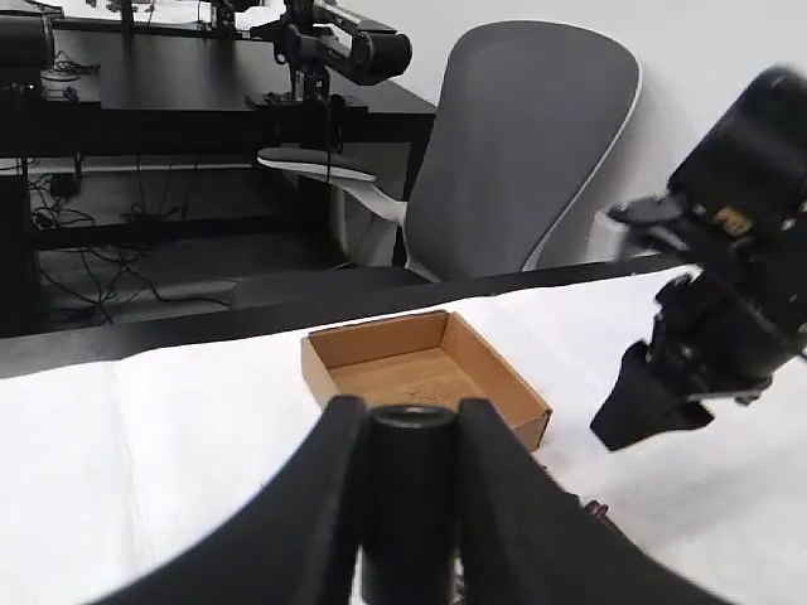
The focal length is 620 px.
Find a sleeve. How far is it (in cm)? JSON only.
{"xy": [406, 506], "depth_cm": 10.3}
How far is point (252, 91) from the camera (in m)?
1.42
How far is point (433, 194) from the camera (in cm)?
126.9
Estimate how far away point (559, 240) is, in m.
1.17
